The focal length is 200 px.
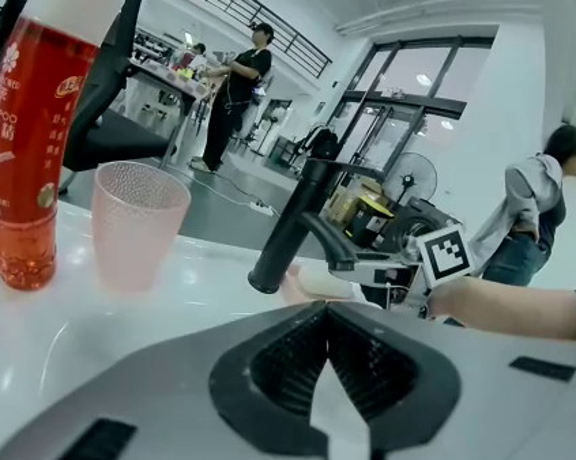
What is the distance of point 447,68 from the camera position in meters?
2.318

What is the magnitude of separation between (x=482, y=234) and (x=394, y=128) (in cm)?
340.2

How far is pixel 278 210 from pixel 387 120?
3093 millimetres

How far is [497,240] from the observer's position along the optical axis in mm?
650

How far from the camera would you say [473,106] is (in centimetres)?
176.8

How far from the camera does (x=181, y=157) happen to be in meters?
2.038

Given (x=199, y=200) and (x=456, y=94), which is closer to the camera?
(x=199, y=200)

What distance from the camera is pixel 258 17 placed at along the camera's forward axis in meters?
3.553

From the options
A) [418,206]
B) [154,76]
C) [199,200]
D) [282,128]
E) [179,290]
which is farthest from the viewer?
[282,128]

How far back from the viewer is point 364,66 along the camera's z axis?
4.017 meters

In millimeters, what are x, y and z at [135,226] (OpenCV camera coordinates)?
(-114, 1, 141)

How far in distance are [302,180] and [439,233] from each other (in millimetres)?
191

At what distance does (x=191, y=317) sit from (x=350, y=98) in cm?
547.3

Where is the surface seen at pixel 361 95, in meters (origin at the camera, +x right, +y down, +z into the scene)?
(1.659, -3.149, 3.962)

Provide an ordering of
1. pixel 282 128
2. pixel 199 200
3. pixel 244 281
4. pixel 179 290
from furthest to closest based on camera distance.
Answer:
pixel 282 128, pixel 199 200, pixel 244 281, pixel 179 290

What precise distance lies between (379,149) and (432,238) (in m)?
3.915

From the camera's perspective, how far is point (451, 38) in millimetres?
2182

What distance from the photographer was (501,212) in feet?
2.078

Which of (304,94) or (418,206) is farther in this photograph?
(304,94)

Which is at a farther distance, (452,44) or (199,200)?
(452,44)

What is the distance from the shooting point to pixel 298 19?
3773 millimetres

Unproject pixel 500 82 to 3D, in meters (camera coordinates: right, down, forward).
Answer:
(2.803, -1.922, 1.401)

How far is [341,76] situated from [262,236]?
4952mm
